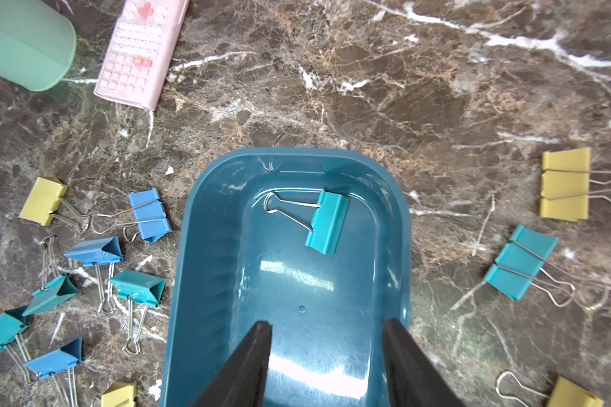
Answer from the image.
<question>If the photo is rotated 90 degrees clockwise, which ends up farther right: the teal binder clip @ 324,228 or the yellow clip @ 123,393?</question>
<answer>the teal binder clip</answer>
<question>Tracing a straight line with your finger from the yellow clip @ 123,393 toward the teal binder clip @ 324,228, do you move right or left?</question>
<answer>right</answer>
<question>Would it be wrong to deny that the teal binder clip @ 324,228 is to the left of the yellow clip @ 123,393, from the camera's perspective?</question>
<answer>no</answer>
